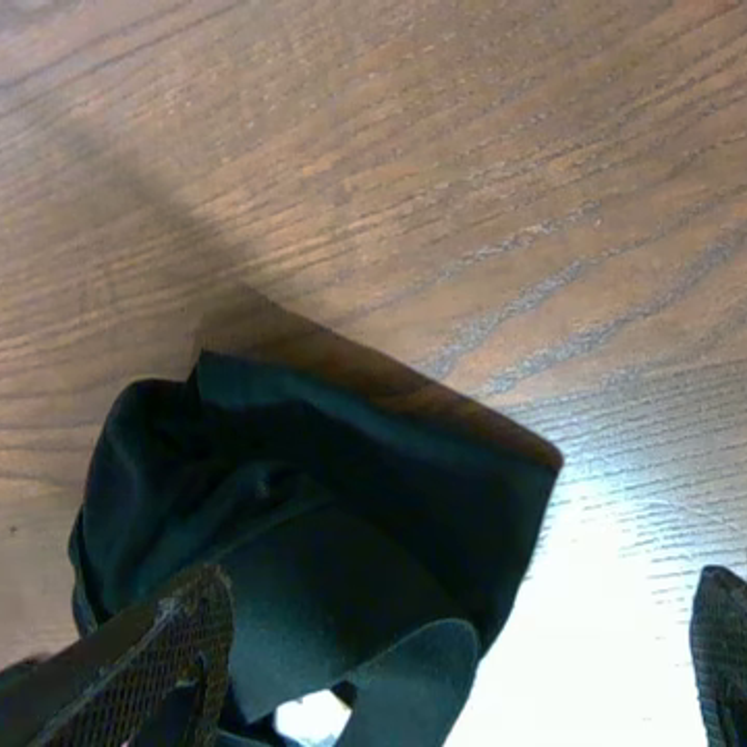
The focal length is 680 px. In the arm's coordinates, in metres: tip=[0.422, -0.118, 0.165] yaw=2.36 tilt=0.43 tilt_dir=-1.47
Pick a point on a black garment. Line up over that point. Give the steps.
Black garment: pixel (360, 515)
Spot straight below the gripper: (617, 393)
Offset right in the picture ≈ -0.091 m
Offset up in the picture ≈ -0.046 m
Picture right, in the arm's axes = (cos(yaw), sin(yaw)) = (cos(2.36), sin(2.36)) = (-0.710, 0.704)
Picture up, in the arm's axes = (-sin(yaw), cos(yaw)) = (-0.704, -0.710)
Move = offset right × picture right + offset up × picture up = -0.091 × (-0.710, 0.704) + (-0.046) × (-0.704, -0.710) = (0.097, -0.031) m
Goal = tip + move = (0.422, -0.118) + (0.097, -0.031) = (0.519, -0.149) m
Length of the move = √(0.097² + (-0.031)²) = 0.102 m
Lined up before moving (within 0.02 m)? 0.102 ≥ 0.02, so no
